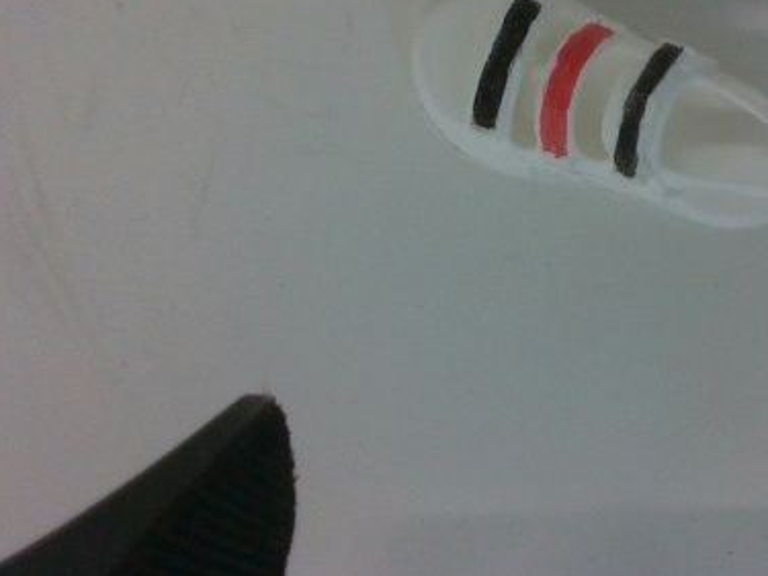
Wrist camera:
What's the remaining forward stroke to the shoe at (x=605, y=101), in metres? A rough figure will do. 0.15 m
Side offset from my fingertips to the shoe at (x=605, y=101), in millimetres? right 17 mm
